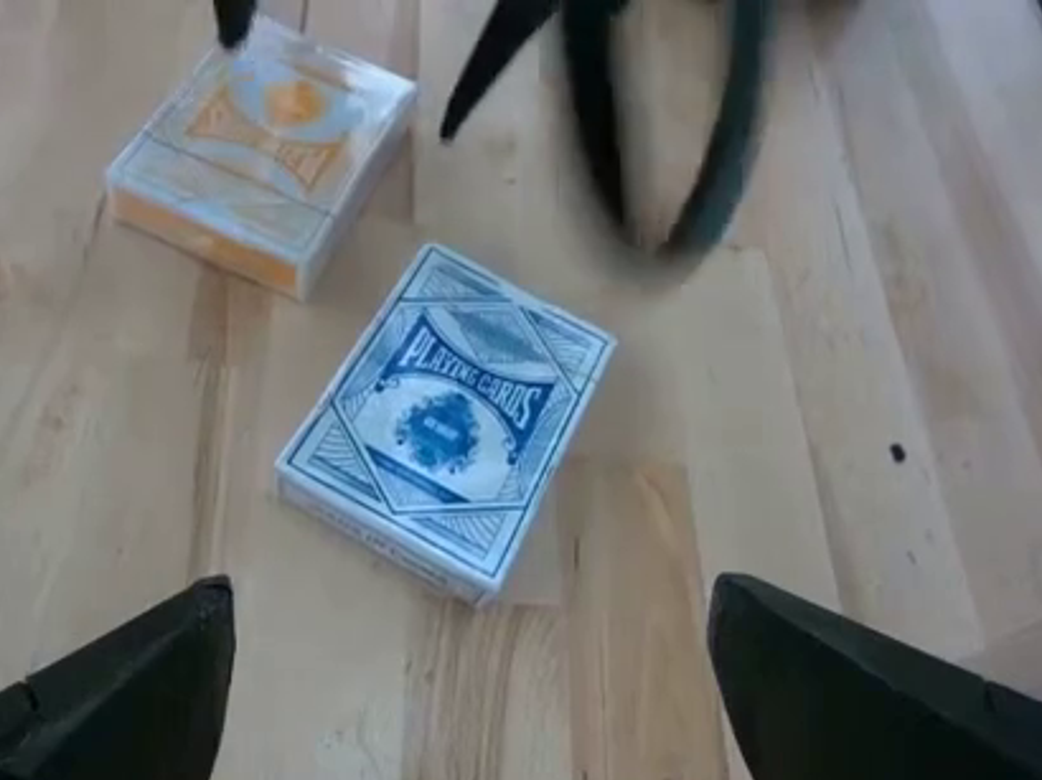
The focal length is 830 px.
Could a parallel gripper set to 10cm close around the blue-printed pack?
yes
